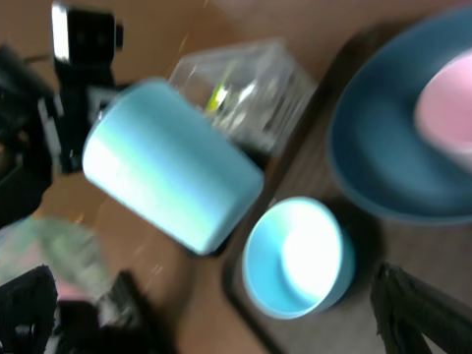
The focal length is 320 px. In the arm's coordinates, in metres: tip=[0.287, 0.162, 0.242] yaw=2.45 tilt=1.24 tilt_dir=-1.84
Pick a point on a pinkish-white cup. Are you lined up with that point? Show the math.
Pinkish-white cup: pixel (471, 101)
Spot straight below the gripper: right of the image
Offset right in the image ≈ 0.077 m (measured parallel to the ground, though from here the point appears left of the landing spot)
Offset up in the image ≈ 0.152 m
Image right, in the arm's axes = (cos(yaw), sin(yaw)) = (cos(2.45), sin(2.45)) = (-0.770, 0.638)
Image up, in the arm's axes = (-sin(yaw), cos(yaw)) = (-0.638, -0.770)
Move = offset right × image right + offset up × image up = 0.077 × (-0.770, 0.638) + 0.152 × (-0.638, -0.770) = (-0.156, -0.068) m
Target = tip + move = (0.287, 0.162) + (-0.156, -0.068) = (0.131, 0.094) m
Length of the move = √((-0.156)² + (-0.068)²) = 0.170 m
Lined up (within 0.02 m)? 0.170 ≥ 0.02, so no
